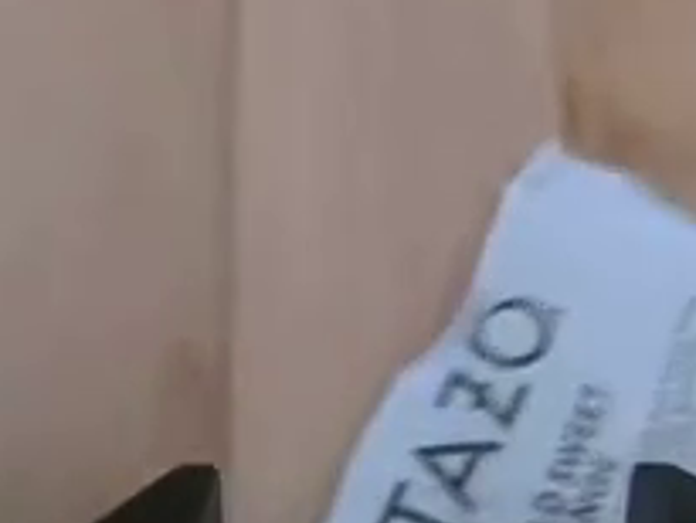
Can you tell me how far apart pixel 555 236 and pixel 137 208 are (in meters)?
0.05

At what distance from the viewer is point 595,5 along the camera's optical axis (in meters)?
0.17

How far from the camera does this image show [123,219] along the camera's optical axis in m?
0.13

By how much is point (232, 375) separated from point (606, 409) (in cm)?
4.8

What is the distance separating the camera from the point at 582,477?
0.442ft

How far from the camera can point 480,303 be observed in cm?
13.8

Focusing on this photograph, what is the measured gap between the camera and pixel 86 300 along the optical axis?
0.12 metres

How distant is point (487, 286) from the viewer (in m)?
0.14

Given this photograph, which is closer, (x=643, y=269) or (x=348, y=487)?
(x=348, y=487)

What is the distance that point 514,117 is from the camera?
15.3cm

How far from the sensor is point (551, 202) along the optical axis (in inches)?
5.80

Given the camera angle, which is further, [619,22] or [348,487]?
[619,22]

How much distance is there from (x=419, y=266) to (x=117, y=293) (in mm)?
38

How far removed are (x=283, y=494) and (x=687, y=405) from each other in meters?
0.06

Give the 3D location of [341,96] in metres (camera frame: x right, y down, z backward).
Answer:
(-0.001, -0.021, -0.144)

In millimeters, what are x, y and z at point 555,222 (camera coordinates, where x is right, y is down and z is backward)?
(27, -5, -146)

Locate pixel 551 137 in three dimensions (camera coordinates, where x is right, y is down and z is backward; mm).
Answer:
(28, -17, -154)

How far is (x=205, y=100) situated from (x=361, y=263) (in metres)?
0.03

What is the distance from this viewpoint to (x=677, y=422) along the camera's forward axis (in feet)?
0.47

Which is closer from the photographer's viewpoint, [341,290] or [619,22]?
[341,290]

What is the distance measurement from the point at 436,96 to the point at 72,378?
62mm
